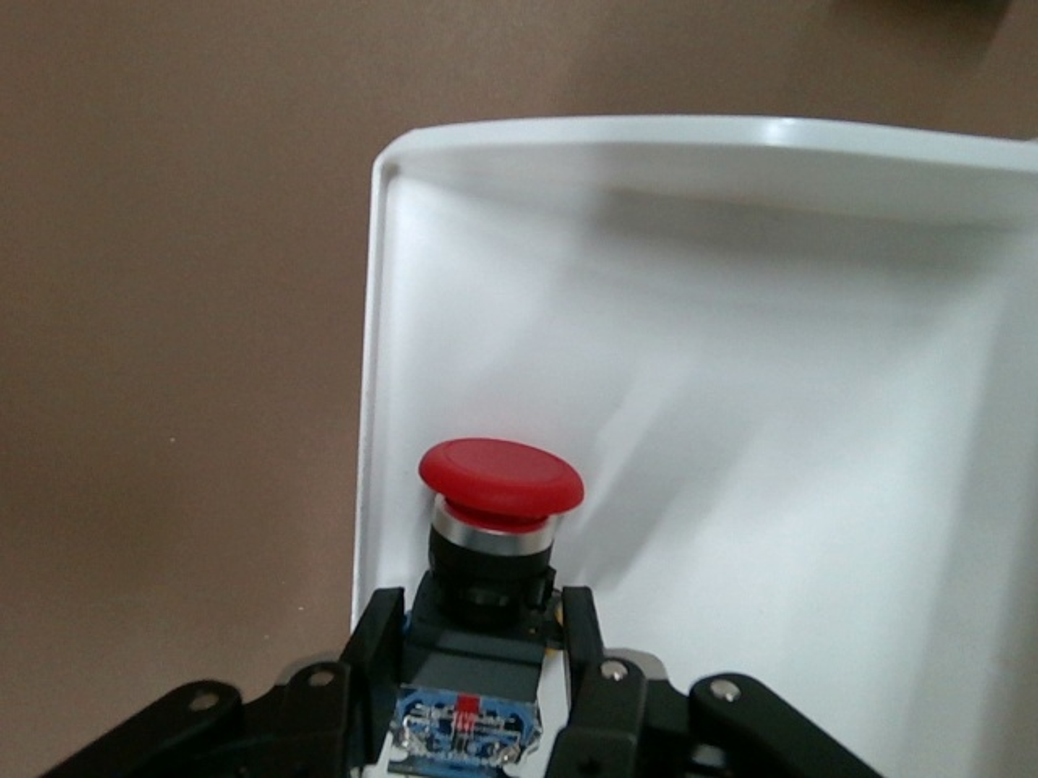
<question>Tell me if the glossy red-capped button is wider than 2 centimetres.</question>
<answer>yep</answer>
